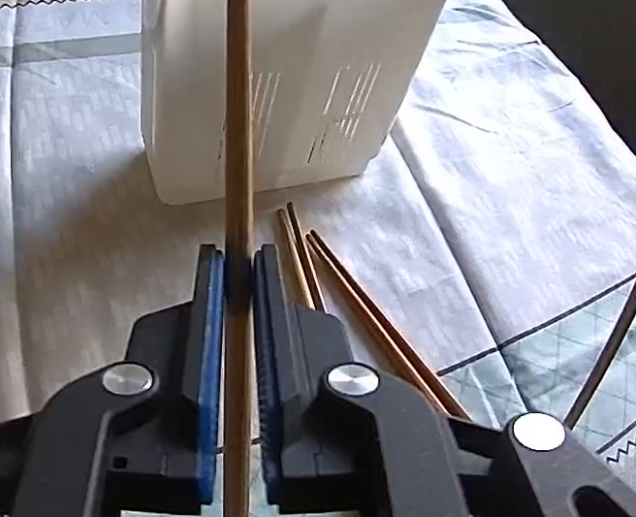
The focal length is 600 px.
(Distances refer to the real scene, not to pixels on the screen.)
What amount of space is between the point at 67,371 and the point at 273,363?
0.654 feet

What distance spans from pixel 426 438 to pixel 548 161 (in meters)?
0.382

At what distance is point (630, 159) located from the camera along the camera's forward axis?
442mm

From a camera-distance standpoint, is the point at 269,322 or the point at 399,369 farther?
the point at 399,369

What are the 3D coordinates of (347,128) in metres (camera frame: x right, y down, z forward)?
(0.016, -0.068, 0.313)

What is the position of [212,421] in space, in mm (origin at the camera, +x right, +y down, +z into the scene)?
(-14, 24, 83)

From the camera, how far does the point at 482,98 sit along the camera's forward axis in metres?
0.436

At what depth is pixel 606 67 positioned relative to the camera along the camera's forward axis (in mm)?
896

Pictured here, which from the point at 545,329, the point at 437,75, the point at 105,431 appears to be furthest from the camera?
the point at 437,75

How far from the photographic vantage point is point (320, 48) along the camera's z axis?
253mm

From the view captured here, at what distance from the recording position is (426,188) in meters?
0.370

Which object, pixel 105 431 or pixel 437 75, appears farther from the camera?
pixel 437 75

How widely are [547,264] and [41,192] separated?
304 mm

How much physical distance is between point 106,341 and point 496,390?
199 mm

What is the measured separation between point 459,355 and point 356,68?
0.158 m

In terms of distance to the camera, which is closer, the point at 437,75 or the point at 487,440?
the point at 487,440

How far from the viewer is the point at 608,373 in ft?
1.066

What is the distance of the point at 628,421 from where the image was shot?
310 millimetres

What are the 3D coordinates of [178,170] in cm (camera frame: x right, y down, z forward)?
(-7.0, -4.4, 29.5)

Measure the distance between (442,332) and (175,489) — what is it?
0.847ft

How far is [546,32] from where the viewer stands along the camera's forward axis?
95.0cm

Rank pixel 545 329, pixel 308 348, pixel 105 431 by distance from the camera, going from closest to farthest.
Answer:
pixel 105 431, pixel 308 348, pixel 545 329

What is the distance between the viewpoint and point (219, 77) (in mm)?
245
